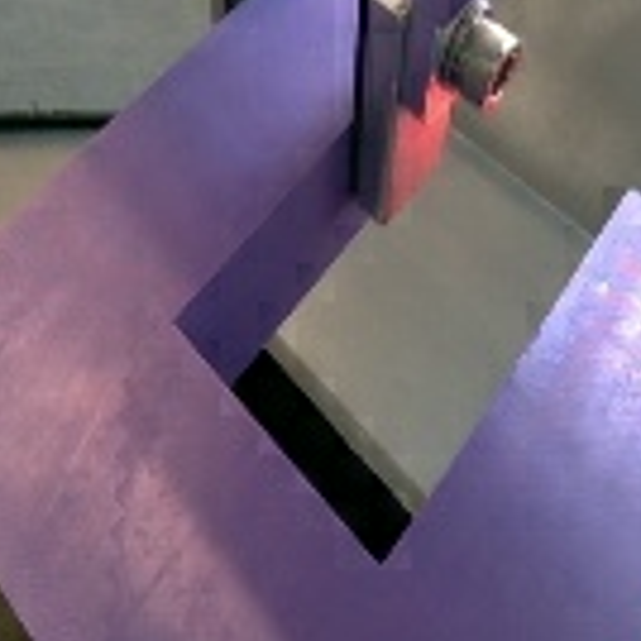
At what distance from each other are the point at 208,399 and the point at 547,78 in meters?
0.444

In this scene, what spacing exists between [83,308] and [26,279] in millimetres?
15

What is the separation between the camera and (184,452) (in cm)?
14.9

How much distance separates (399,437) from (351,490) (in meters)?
0.109

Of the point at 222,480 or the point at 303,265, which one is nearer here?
the point at 222,480

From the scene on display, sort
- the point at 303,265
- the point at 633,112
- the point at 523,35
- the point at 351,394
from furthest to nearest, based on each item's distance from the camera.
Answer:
the point at 523,35 > the point at 633,112 > the point at 351,394 > the point at 303,265

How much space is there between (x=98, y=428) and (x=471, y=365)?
7.67 inches

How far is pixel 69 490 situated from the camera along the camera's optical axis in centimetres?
14.4

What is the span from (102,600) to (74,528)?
0.012 meters

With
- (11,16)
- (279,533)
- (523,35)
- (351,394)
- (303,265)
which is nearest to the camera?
(279,533)

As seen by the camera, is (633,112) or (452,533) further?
(633,112)

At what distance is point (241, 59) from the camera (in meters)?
0.194

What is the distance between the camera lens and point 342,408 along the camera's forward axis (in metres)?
0.152

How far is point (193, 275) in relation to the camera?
166mm

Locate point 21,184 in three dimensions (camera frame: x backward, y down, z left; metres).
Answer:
(-0.257, -0.036, 0.106)

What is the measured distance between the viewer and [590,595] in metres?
0.141

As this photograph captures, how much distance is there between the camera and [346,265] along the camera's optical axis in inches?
12.86

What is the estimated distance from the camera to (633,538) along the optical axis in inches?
5.76

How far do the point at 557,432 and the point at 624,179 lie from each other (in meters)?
0.395

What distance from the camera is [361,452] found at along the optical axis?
0.146 meters

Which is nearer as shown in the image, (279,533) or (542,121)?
(279,533)

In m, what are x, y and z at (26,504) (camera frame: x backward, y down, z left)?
(-0.143, 0.027, 0.057)

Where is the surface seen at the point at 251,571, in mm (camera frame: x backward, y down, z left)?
(-140, 35, 13)
